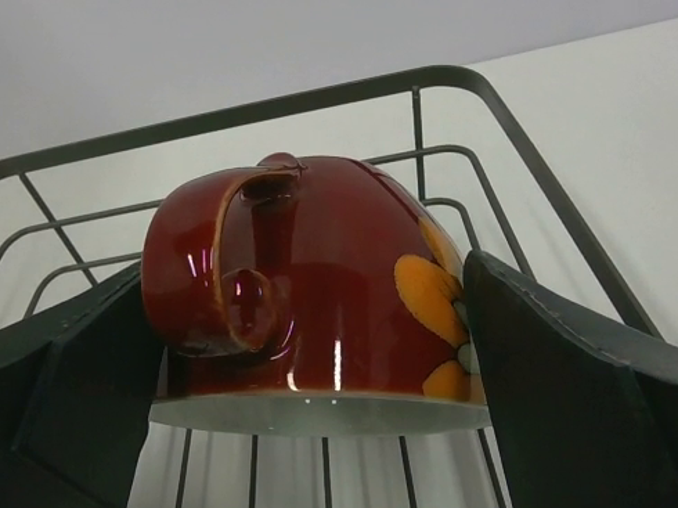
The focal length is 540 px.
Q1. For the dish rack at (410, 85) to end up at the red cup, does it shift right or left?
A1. left

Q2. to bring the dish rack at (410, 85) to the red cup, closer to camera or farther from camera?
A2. closer

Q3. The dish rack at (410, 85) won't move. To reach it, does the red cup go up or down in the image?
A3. up

